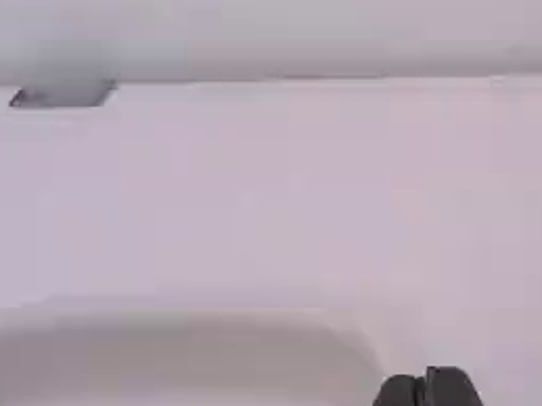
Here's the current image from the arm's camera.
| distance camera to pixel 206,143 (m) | 0.53 |
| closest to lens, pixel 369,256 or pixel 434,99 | pixel 369,256 |
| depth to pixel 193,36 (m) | 0.60 |
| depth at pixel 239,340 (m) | 0.35 |
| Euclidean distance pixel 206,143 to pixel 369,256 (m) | 0.15 |
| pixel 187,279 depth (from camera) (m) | 0.42 |
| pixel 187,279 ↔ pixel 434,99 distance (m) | 0.21 |
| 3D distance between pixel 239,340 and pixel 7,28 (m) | 0.37 |
